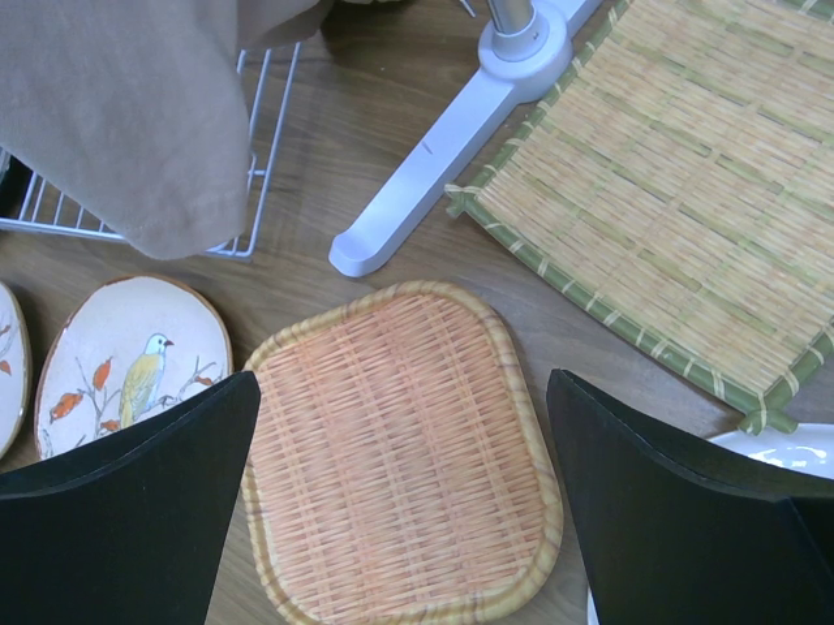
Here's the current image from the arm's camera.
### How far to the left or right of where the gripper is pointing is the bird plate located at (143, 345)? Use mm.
214 millimetres to the left.

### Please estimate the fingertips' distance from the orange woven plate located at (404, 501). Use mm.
190 millimetres from the fingertips.

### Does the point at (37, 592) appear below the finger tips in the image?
Yes.

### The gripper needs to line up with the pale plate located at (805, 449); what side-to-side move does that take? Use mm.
194 millimetres to the right or so.

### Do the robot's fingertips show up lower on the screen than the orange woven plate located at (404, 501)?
No.

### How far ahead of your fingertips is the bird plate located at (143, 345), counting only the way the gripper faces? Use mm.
Something like 164 millimetres.

